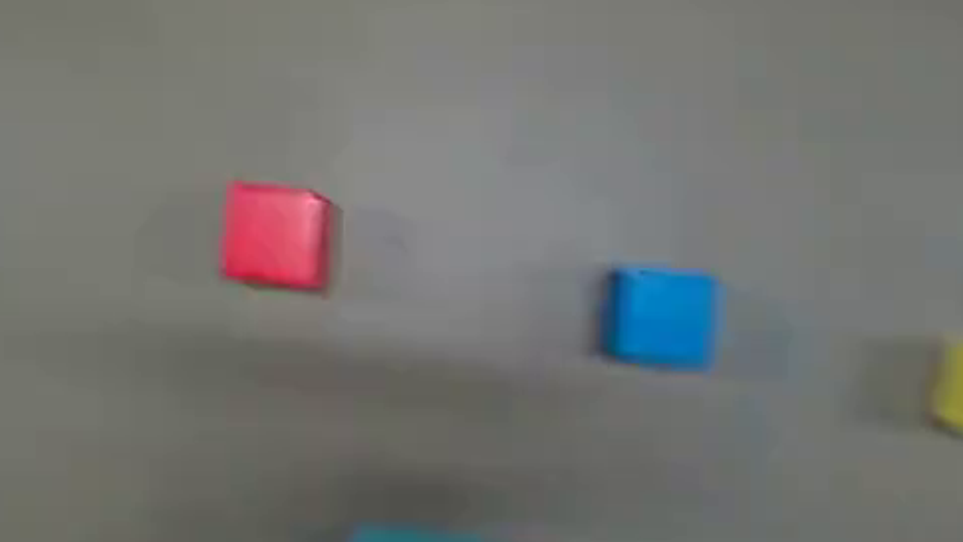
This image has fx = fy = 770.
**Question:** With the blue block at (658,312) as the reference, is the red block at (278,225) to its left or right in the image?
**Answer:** left

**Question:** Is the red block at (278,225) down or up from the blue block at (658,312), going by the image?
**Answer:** up

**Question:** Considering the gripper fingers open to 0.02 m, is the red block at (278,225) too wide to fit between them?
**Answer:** yep

